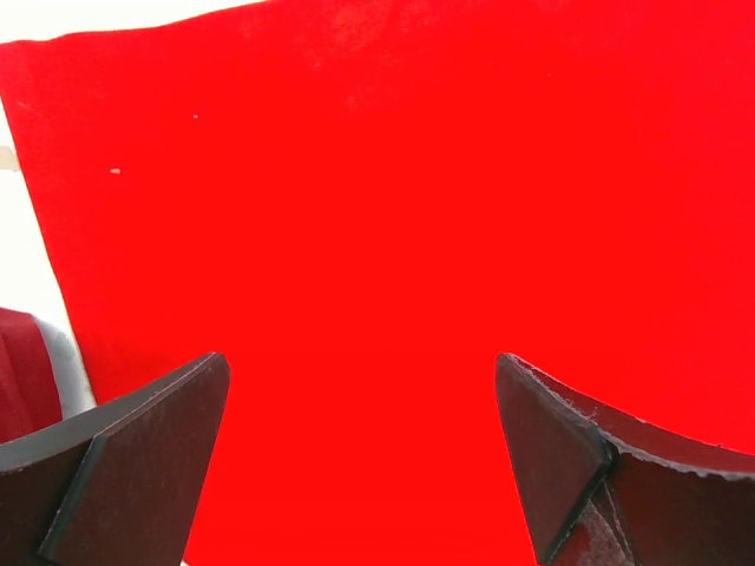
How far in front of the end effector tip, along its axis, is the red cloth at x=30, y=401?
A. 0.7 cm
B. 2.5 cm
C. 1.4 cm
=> B. 2.5 cm
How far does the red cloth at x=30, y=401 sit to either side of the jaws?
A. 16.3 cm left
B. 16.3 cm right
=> A. 16.3 cm left
